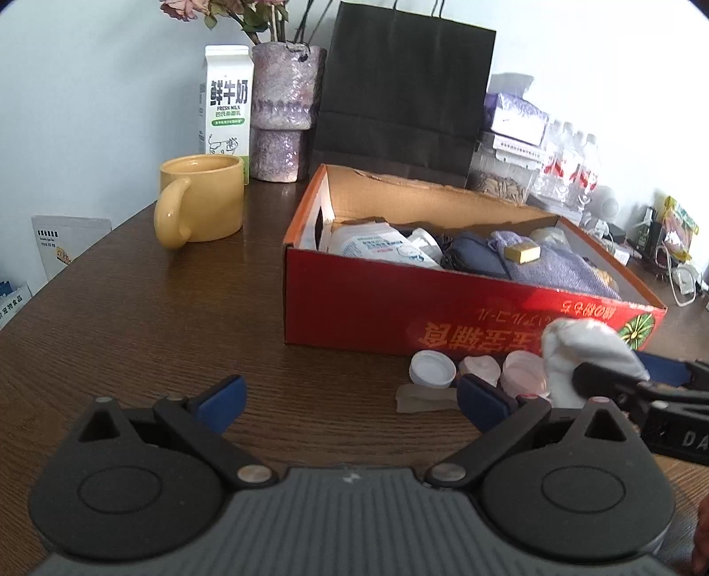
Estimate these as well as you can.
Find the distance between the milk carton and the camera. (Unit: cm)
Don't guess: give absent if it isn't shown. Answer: 40.0
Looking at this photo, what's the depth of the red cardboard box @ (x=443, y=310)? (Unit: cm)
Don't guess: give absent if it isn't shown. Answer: 19.2
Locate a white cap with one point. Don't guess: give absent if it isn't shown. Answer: (x=431, y=369)
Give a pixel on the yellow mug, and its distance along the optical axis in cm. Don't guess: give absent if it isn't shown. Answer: (x=202, y=202), 29.1 centimeters
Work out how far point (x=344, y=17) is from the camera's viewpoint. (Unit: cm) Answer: 37.3
